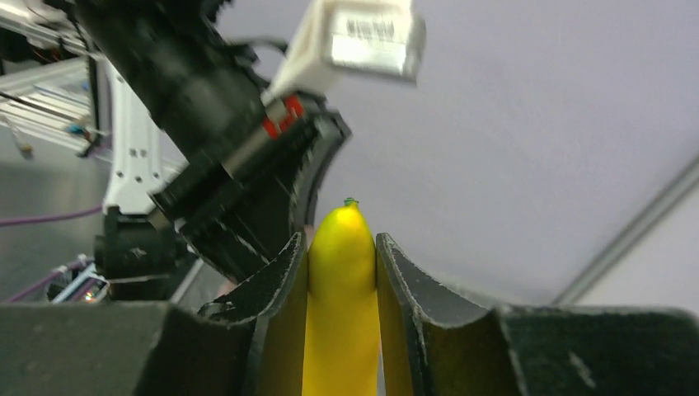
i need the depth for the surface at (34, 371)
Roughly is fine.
3 centimetres
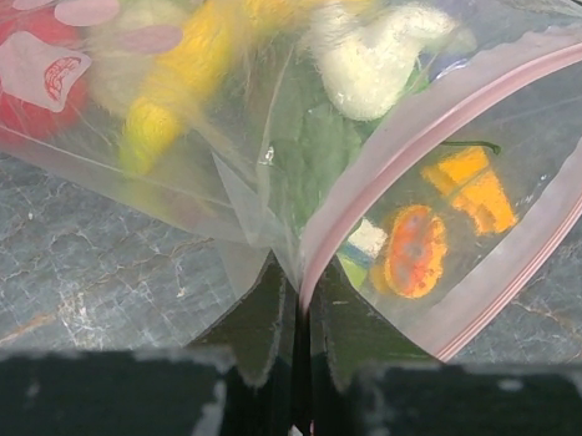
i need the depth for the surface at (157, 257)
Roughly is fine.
36 centimetres
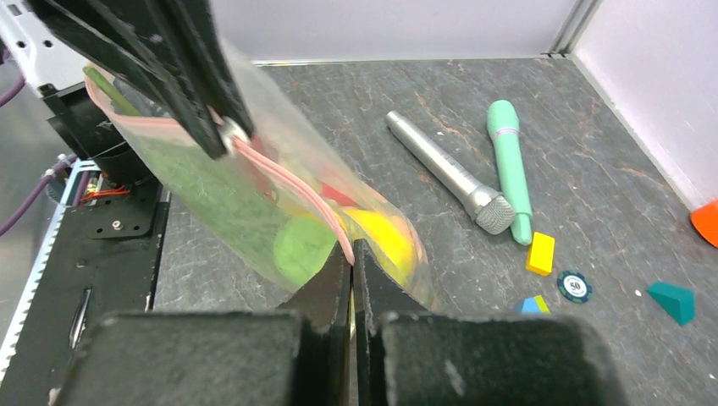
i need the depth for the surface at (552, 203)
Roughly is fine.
50 centimetres
